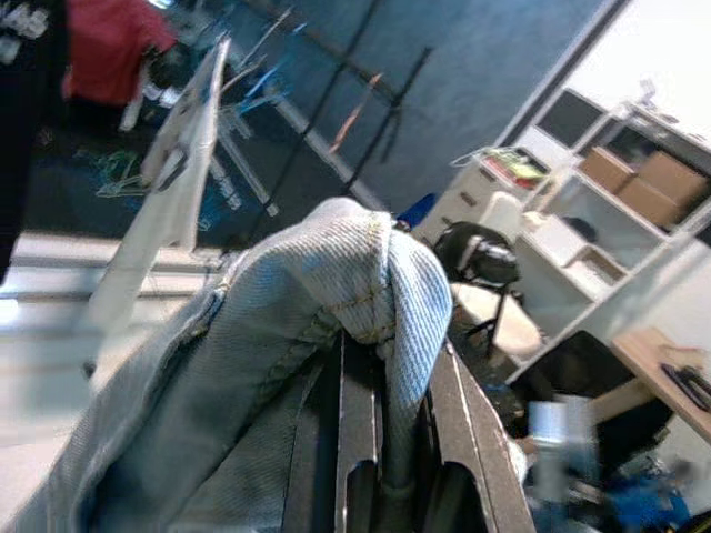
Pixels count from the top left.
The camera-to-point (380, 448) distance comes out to 3 inches.
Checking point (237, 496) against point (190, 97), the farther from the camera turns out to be point (190, 97).
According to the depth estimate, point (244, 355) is 4 inches from the camera.
